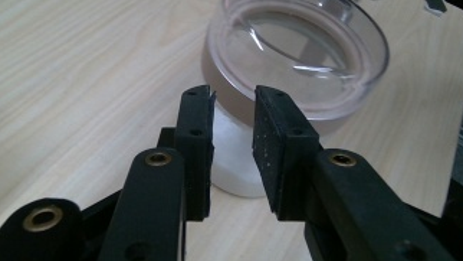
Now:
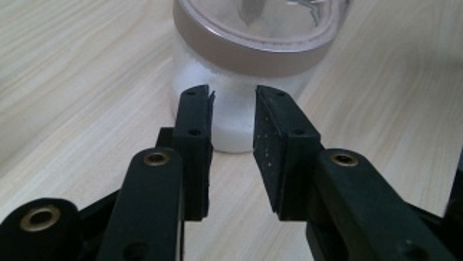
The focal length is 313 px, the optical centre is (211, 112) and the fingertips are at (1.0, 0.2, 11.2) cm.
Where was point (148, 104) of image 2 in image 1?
[147, 135]
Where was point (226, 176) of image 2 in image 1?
[226, 210]
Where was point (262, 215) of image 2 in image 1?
[265, 247]
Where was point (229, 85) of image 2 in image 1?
[242, 137]
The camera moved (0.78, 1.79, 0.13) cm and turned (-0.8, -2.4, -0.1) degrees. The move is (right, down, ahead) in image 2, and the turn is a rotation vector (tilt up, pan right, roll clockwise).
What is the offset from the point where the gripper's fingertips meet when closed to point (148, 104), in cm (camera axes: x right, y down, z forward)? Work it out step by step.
Match in image 1: (147, 135)
Lens distortion: small
Without the rotation = (147, 135) rotated by (0.8, 2.4, 0.1) degrees = (161, 130)
Disparity in y = 130 - 104 = 26 px
Pixels from centre = 130 - 112 = 18 px
Depth = (focal length · move down - pixels from centre · move ahead) / disparity = (313 · 1.79 - 18 · 0.13) / 26 = (560.27 - 2.34) / 26 = 557.93 / 26 = 21.5 cm
Right of the camera = (x - centre x) · depth / focal length = (148 - 211) · 21.5 / 313 = -4.3 cm
Down from the camera = (y - centre y) · depth / focal length = (104 - 112) · 21.5 / 313 = -0.5 cm
From the fingertips = (right, down, depth) - fingertips = (-4.3, -0.5, 21.5) - (1.0, 0.2, 11.2) = (-5.3, -0.7, 10.3) cm
Between the fingers? no
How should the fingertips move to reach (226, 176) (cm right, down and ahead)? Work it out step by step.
Match in image 1: (226, 210)
Lens distortion: small
Without the rotation = (226, 210) rotated by (0.8, 2.4, 0.1) degrees = (239, 206)
Disparity in y = 206 - 176 = 30 px
Pixels from centre = 206 - 112 = 94 px
Depth = (focal length · move down - pixels from centre · move ahead) / disparity = (313 · 1.79 - 94 · 0.13) / 30 = (560.27 - 12.22) / 30 = 548.05 / 30 = 18.3 cm
Right of the camera = (x - centre x) · depth / focal length = (226 - 211) · 18.3 / 313 = 0.9 cm
Down from the camera = (y - centre y) · depth / focal length = (176 - 112) · 18.3 / 313 = 3.7 cm
From the fingertips = (right, down, depth) - fingertips = (0.9, 3.7, 18.3) - (1.0, 0.2, 11.2) = (-0.1, 3.5, 7.1) cm
Between the fingers? no
